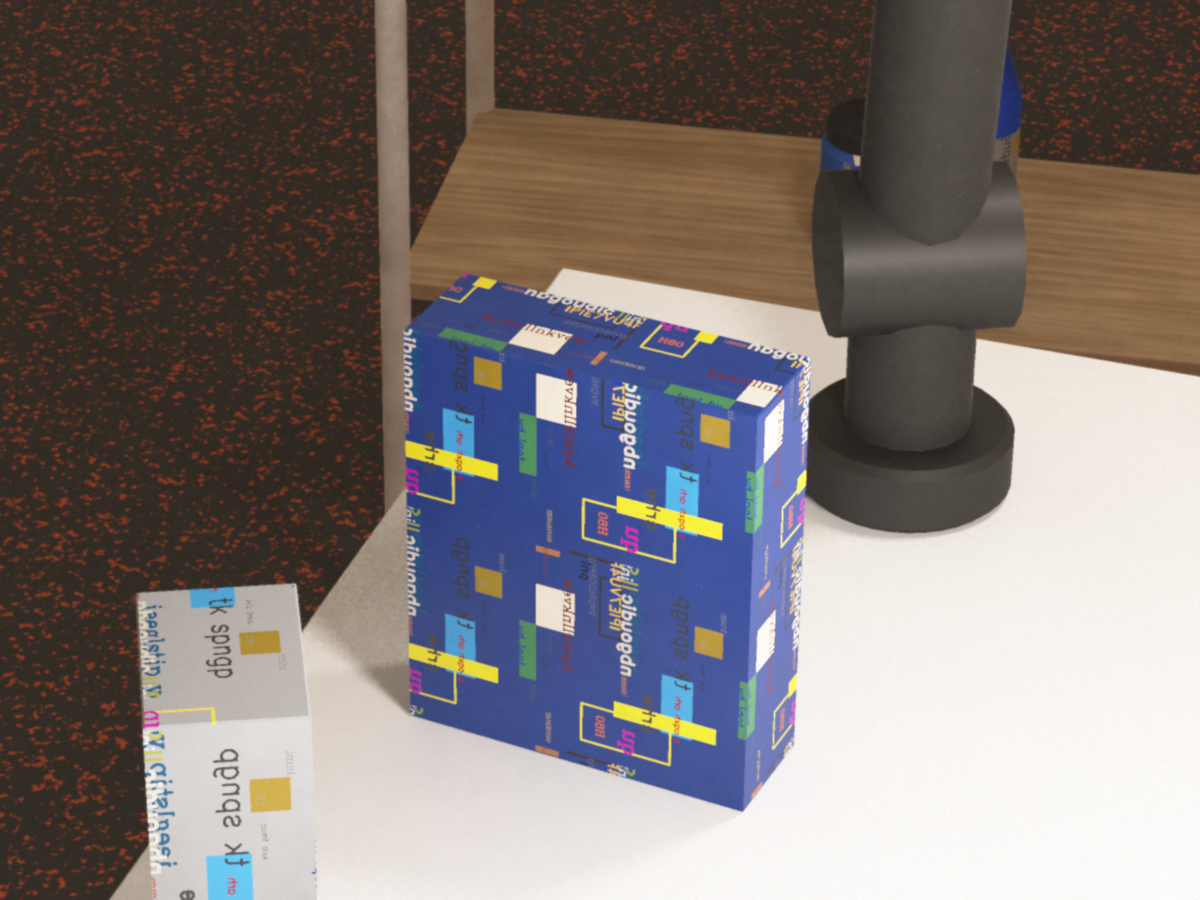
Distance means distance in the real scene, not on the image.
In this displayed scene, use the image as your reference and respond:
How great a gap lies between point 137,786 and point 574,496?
1.147 meters

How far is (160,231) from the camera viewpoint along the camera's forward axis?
136.51 inches

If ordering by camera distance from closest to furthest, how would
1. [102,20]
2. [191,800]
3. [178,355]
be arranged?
[191,800], [178,355], [102,20]

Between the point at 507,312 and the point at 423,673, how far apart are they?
177mm

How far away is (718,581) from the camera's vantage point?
1.683 m

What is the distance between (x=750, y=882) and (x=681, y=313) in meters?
0.486

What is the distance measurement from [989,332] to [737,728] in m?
1.064

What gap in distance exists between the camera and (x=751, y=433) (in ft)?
5.378

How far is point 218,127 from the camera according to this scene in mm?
3637

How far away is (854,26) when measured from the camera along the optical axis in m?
3.832

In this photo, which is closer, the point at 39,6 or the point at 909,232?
the point at 909,232

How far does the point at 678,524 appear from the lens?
167.8 centimetres

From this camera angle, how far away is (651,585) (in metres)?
1.700

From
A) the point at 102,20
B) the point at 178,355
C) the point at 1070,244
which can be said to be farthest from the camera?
the point at 102,20

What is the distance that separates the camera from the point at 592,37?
12.485ft

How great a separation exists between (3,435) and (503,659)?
58.52 inches

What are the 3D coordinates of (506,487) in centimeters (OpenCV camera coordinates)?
(-4.0, 1.6, 170.9)

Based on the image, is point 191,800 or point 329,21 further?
point 329,21

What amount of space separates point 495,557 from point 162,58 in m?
2.099

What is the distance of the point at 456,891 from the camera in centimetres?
168.8

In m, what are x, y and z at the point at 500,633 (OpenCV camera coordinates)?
(-0.043, 0.079, 1.749)

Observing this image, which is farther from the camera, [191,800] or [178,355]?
[178,355]

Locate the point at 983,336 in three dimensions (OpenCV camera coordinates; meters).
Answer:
(0.259, -0.077, 2.736)
